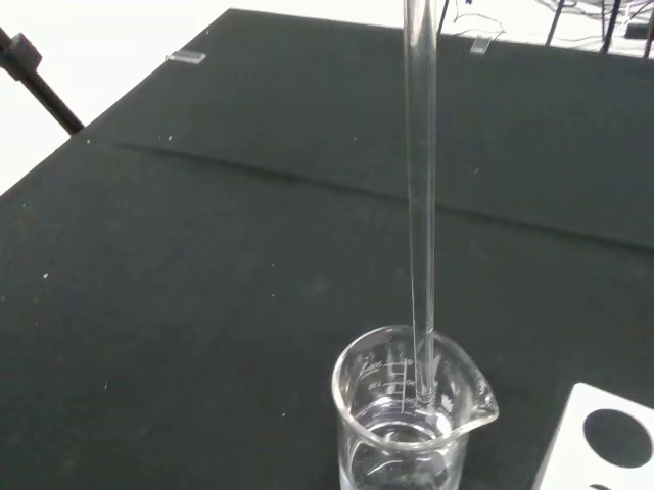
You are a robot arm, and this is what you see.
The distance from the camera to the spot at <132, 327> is 45 cm.
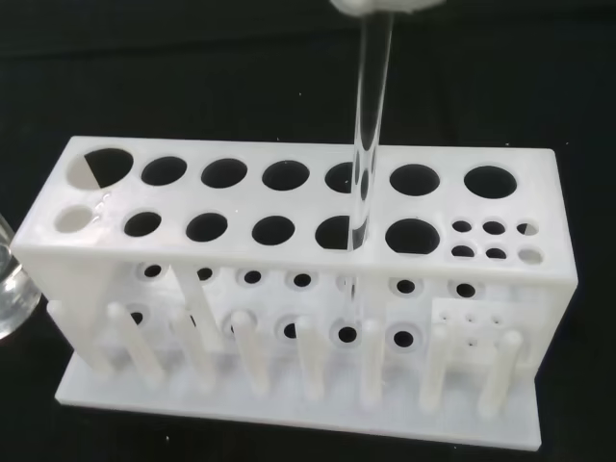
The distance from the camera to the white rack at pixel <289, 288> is 33 cm.
